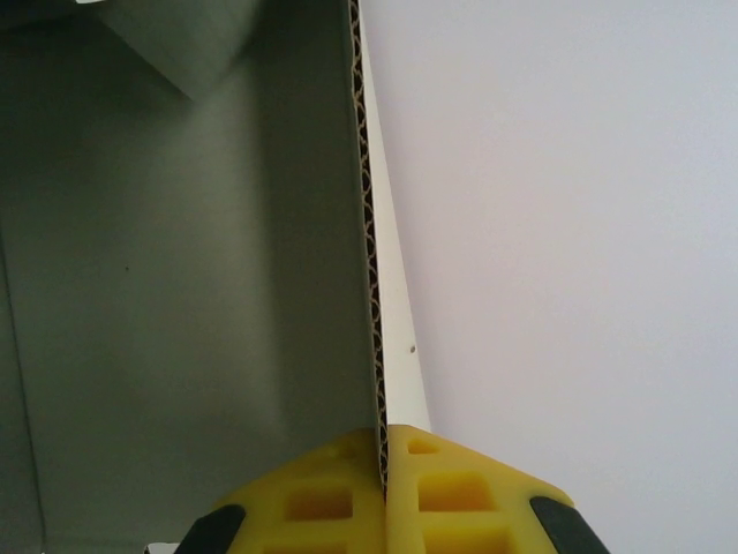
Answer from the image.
Distance from camera: which is greater, the point at column 465, row 464 or the point at column 720, row 82?
Answer:
The point at column 720, row 82.
Which is farther away in this picture, the point at column 413, row 506 or the point at column 547, row 474?
Answer:
The point at column 547, row 474.
the camera and the point at column 413, row 146 less than 80 centimetres apart? Reply YES or NO.
Answer:
YES.
What's the camera depth reading for the point at column 640, row 290 in centimetres? Roughly is fine.
Answer:
Roughly 39 centimetres.
